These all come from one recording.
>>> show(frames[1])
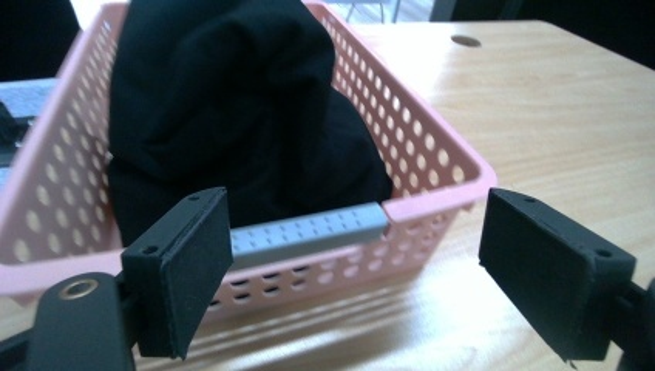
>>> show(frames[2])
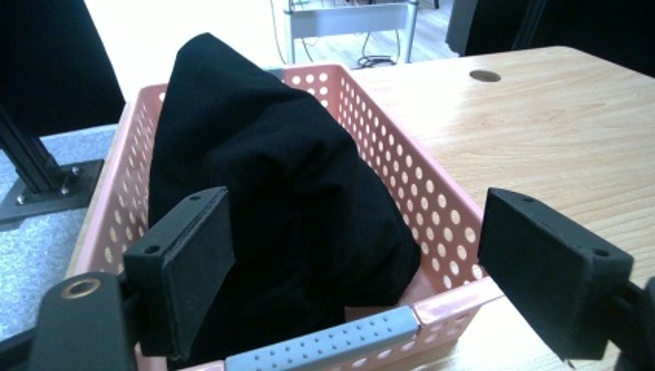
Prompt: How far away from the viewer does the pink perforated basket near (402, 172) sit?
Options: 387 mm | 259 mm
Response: 259 mm

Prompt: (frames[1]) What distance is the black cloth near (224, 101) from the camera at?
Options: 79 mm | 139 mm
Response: 139 mm

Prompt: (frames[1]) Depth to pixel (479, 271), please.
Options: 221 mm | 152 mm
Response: 221 mm

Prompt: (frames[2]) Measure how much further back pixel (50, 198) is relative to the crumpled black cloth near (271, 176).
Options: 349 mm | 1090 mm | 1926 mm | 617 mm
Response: 1090 mm

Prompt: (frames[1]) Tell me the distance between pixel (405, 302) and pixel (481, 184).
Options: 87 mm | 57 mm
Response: 87 mm

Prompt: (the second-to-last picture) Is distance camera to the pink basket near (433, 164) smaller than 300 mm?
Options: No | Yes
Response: Yes

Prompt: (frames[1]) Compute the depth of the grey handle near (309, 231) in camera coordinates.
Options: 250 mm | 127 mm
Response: 127 mm

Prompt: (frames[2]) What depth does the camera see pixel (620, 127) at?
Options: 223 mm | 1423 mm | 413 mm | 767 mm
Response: 413 mm

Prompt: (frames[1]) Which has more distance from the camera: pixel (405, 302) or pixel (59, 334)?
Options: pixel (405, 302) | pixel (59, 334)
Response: pixel (405, 302)

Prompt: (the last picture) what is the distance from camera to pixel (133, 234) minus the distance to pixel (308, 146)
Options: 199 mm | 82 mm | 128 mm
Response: 82 mm

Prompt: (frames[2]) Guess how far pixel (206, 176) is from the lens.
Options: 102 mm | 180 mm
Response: 180 mm

